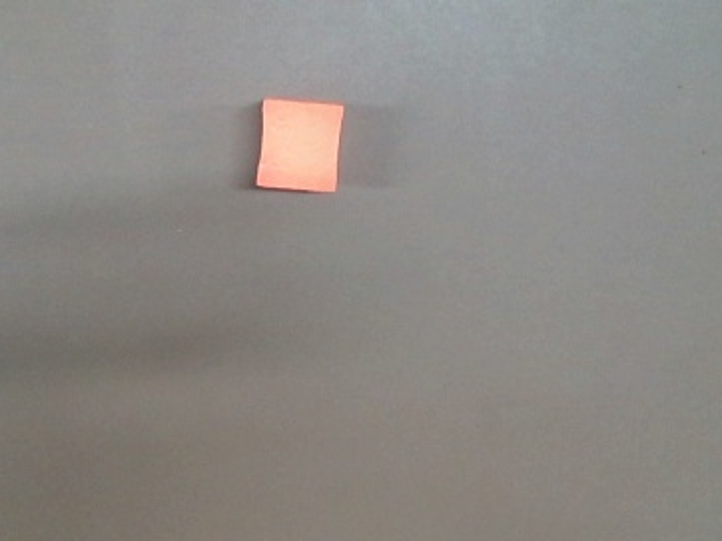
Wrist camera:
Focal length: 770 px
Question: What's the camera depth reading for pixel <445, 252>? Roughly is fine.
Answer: ~65 centimetres

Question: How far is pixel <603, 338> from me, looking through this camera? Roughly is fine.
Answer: ~68 centimetres

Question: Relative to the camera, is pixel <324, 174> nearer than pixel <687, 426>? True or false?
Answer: True

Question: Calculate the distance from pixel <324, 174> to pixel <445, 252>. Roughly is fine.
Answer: ~14 centimetres

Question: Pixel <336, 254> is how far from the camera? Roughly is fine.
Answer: ~65 centimetres

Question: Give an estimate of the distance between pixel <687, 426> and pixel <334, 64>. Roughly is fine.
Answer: ~44 centimetres

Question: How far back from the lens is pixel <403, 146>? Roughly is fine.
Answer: ~63 centimetres

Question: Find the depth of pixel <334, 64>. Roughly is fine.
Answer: ~61 centimetres

